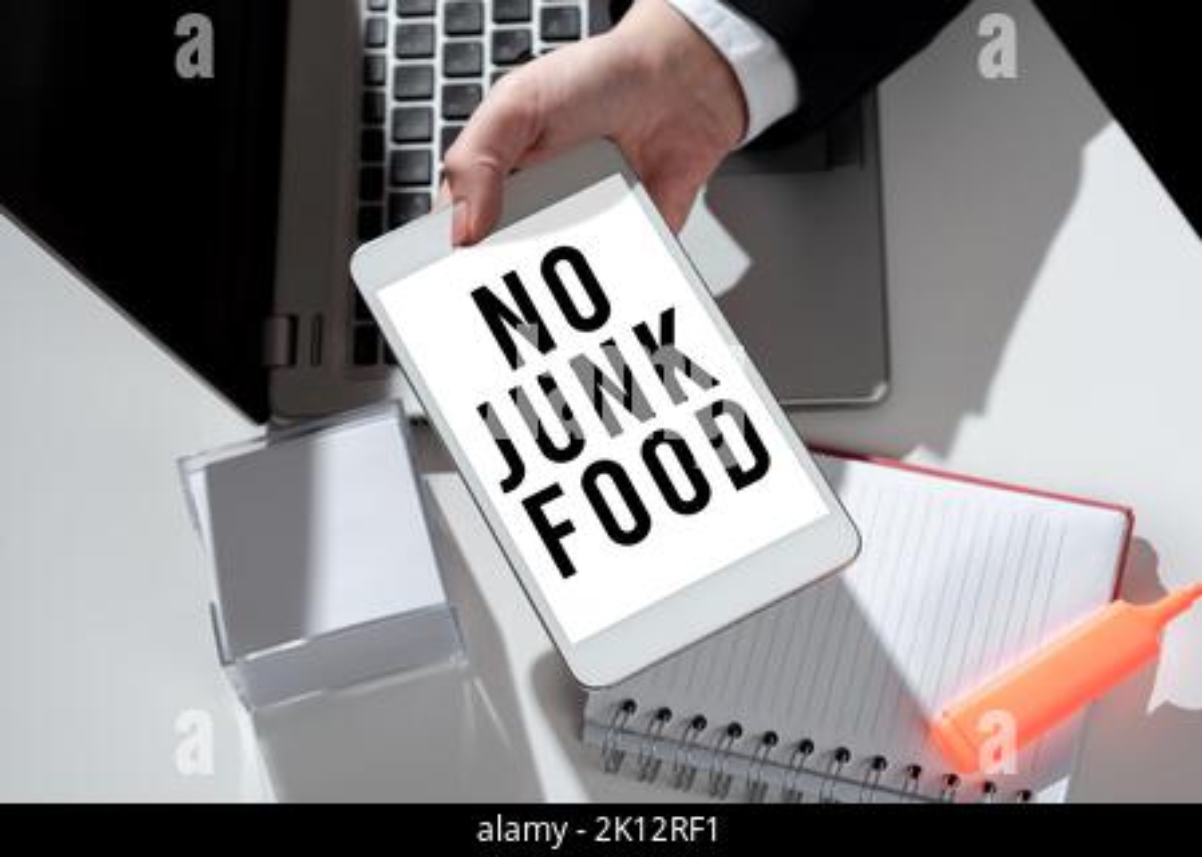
depth at the spiral notebook seen at (874, 654):
85.8 cm
less depth (the tablet seen at (603, 416) vs the point at (127, 504)):
the tablet seen at (603, 416)
deeper of the point at (633, 440) and the point at (467, 20):
the point at (467, 20)
the point at (127, 504) distance from the spiral notebook seen at (874, 654):
33.9 cm
